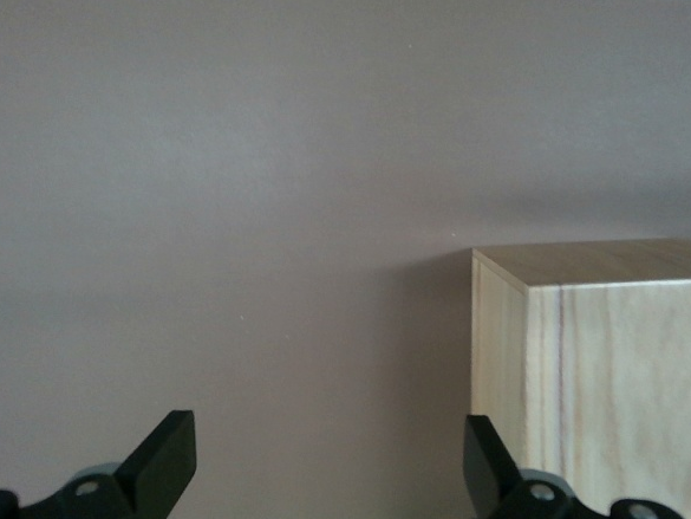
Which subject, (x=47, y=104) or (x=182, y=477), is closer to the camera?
(x=182, y=477)

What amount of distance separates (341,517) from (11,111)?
70.7 centimetres

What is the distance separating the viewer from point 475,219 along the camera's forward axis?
0.583 m

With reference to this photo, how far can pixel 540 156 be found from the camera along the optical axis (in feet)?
1.853

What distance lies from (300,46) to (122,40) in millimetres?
217

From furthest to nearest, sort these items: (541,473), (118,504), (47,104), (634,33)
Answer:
(47,104) > (634,33) > (541,473) > (118,504)

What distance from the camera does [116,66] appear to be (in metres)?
0.570

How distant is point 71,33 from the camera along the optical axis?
566mm

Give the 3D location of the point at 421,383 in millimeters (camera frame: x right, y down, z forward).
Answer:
(105, 171, 625)

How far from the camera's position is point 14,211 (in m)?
0.609

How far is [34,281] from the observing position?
2.051ft

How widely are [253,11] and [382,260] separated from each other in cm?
34.0

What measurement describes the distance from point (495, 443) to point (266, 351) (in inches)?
20.60

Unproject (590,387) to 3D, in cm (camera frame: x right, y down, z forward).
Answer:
(21.7, 11.3, 39.5)

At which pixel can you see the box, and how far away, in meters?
(603, 370), 0.392 meters

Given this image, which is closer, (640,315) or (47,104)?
(640,315)

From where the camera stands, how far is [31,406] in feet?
2.160

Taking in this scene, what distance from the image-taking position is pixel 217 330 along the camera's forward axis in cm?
62.5
